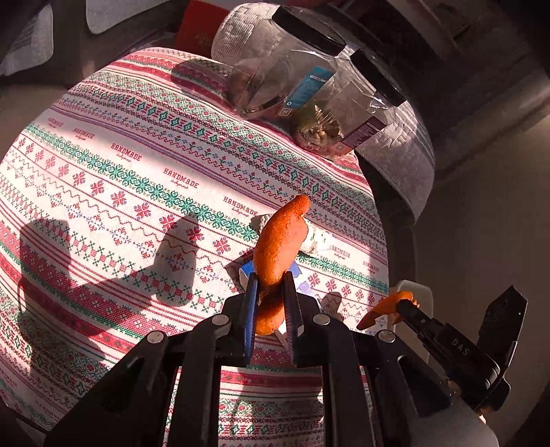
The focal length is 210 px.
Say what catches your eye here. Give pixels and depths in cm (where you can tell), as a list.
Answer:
- patterned tablecloth (138, 179): 17.9 cm
- long orange peel (278, 246): 12.0 cm
- wrapper (318, 241): 22.7 cm
- packet (303, 280)

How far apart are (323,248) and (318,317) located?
0.535ft

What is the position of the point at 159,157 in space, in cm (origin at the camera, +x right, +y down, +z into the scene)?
(-11.7, -7.4, 19.3)

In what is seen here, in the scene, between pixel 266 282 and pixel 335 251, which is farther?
pixel 335 251

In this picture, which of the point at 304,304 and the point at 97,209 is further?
the point at 97,209

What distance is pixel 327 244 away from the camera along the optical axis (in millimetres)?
236

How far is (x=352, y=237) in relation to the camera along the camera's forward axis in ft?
0.969

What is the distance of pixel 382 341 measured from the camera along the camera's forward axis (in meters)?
0.061

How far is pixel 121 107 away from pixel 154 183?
12.2 centimetres

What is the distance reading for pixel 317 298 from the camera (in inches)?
9.44

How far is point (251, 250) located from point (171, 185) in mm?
107

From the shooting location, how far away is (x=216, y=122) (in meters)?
0.235

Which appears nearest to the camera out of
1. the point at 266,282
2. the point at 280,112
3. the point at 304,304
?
the point at 304,304

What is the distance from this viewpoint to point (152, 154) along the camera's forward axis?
190 millimetres

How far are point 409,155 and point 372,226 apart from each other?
18.9cm

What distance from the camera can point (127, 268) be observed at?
15.5cm

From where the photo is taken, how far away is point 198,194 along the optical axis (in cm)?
20.8

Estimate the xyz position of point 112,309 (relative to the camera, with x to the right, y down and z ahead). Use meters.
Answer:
(-0.139, 0.072, 0.137)
